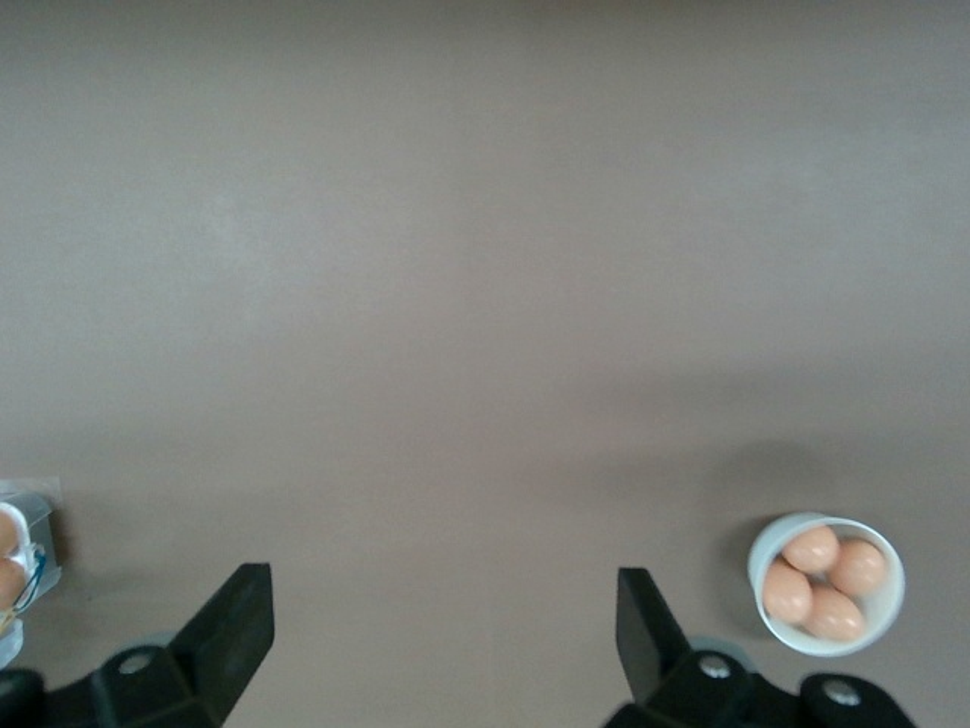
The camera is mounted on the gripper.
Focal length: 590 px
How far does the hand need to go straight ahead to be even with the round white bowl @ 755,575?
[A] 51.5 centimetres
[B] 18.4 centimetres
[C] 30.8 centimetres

[C] 30.8 centimetres

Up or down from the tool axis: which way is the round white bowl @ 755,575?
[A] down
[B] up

[A] down

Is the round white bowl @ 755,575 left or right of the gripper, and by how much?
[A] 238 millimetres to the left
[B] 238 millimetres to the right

[B] 238 millimetres to the right

